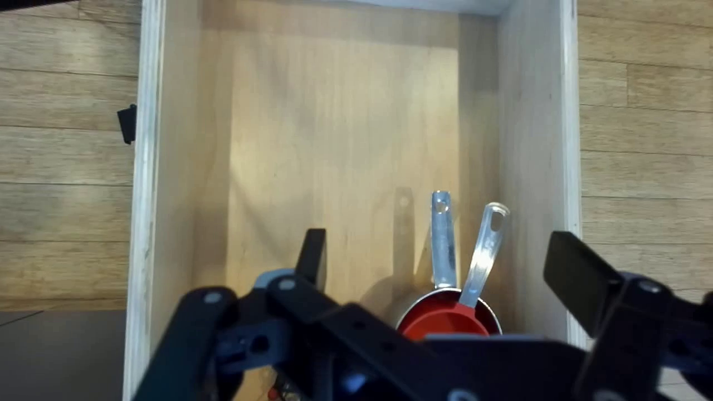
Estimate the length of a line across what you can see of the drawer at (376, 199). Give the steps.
Actual span ≈ 26.2 cm
Opposite edges: (133, 199), (579, 199)
Apparent span = 579 - 133 = 446 px
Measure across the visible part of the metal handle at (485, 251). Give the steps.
Actual span ≈ 7.7 cm
Opposite edges: (470, 307), (499, 203)
Apparent span = √((499 - 470)² + (307 - 203)²) = 108 px
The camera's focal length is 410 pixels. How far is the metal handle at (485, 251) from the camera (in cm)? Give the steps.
Distance from the camera = focal length · actual span / apparent span = 410 · 7.7 / 108 = 29.2 cm
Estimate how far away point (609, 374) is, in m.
0.074
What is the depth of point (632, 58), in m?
1.181
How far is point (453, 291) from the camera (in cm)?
28.6
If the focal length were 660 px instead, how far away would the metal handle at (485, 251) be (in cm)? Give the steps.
Distance from the camera = focal length · actual span / apparent span = 660 · 7.7 / 108 = 47.1 cm
